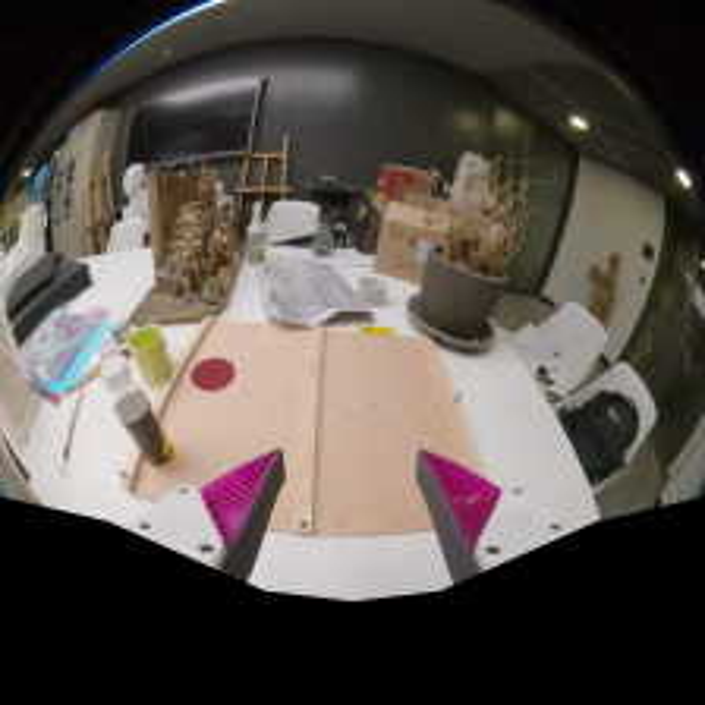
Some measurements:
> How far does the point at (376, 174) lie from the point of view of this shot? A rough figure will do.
Around 214 cm
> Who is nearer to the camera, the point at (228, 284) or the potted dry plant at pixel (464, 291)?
The potted dry plant at pixel (464, 291)
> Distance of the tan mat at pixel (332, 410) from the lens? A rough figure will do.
Around 47 cm
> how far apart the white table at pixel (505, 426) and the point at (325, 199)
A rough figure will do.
Around 229 cm
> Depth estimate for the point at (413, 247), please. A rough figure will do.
Around 90 cm
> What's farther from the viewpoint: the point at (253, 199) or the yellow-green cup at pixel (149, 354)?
The point at (253, 199)
